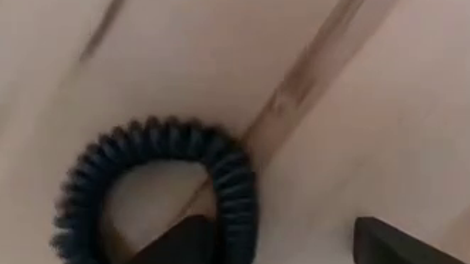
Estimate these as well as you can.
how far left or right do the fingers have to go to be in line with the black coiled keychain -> Left by 2.9 cm
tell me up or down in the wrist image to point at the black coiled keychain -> Up
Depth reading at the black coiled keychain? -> 10.2 cm
